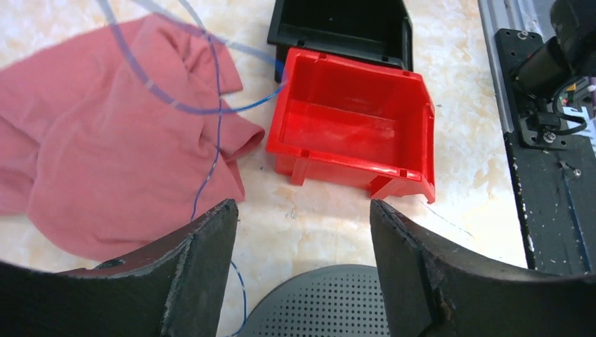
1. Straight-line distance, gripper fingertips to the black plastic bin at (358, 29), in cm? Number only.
35
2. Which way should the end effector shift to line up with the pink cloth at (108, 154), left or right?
left
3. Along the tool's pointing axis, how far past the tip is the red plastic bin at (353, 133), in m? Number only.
0.19
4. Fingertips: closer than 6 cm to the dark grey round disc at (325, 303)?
No
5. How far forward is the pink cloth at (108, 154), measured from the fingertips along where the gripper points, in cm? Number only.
10
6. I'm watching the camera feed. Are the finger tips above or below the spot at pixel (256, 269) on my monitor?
Above
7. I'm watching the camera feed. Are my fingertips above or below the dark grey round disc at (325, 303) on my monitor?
Above
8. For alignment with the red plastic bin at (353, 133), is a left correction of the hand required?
No
